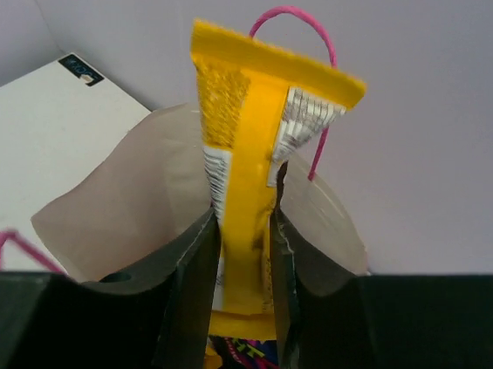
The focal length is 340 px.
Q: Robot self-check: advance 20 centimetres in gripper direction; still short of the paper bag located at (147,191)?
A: no
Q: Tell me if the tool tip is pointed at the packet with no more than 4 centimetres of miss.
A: no
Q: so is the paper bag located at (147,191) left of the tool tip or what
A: yes
